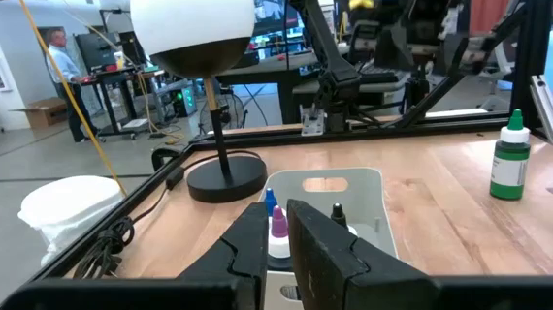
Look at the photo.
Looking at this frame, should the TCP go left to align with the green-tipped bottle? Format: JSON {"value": false}
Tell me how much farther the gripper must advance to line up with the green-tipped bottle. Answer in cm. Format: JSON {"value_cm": 27.8}
